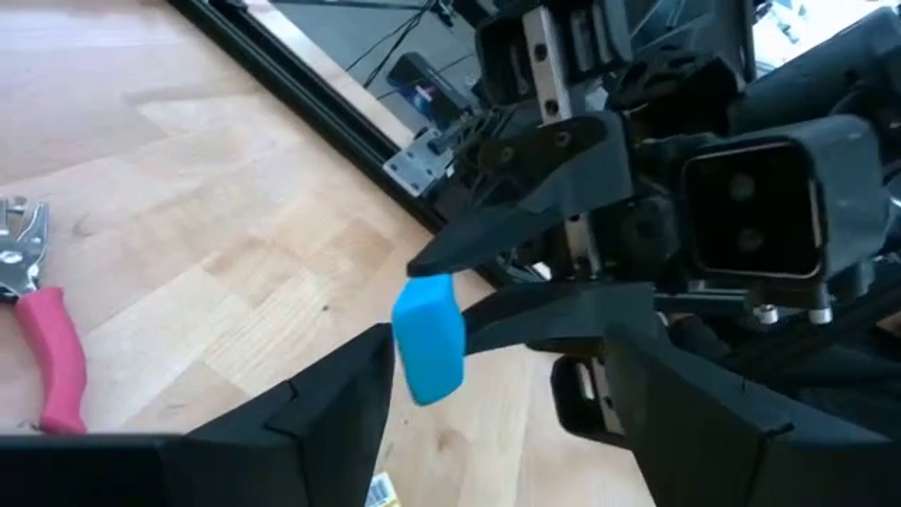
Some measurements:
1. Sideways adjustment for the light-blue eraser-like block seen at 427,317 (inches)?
Seen from the wrist camera, the light-blue eraser-like block seen at 427,317 is offset from the fingertips by 0.6 inches left.
